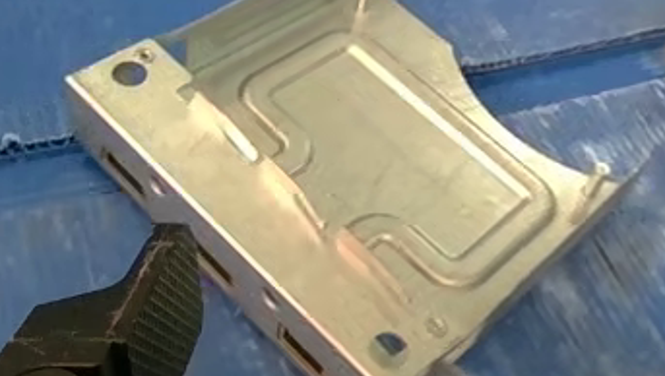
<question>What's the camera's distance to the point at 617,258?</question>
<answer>Looks like 231 mm.</answer>
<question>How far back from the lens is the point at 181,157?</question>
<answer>The point at 181,157 sits about 197 mm away.</answer>
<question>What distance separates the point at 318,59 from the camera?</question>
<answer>The point at 318,59 sits about 254 mm away.</answer>
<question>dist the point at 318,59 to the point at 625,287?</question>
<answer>111 mm</answer>
